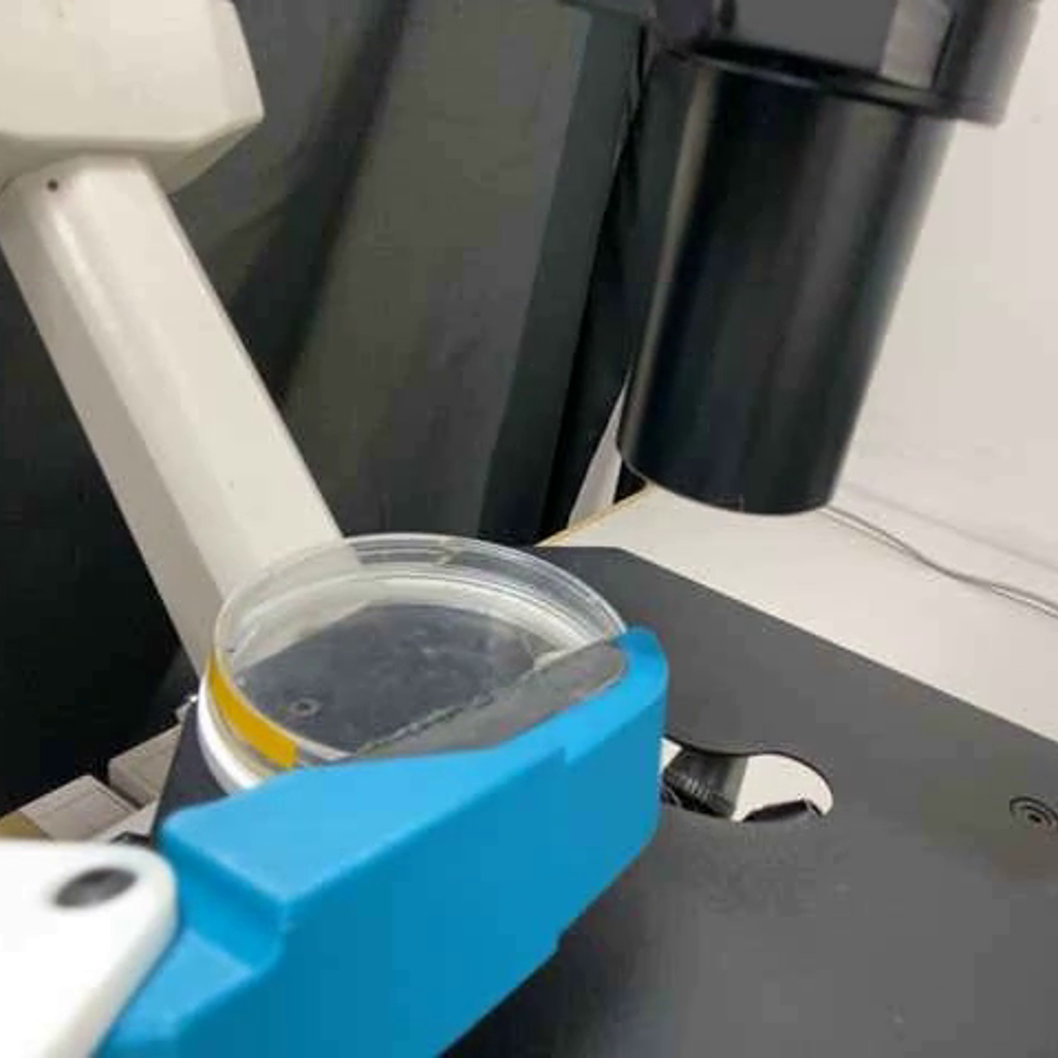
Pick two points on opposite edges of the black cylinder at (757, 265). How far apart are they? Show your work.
Actual size ≈ 7.4 cm
Opposite edges: (700, 498), (803, 83)
Size in pixels = √((803 − 700)² + (498 − 83)²) = 428 px
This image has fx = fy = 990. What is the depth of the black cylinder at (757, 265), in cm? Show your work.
Distance = focal length × actual size / size in pixels = 990 × 7.4 / 428 = 17.1 cm
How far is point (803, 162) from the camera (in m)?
0.17
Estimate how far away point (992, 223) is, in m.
0.80
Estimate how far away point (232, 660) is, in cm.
21.6
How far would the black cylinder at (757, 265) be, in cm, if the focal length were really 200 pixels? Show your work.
Distance = focal length × actual size / size in pixels = 200 × 7.4 / 428 = 3.5 cm
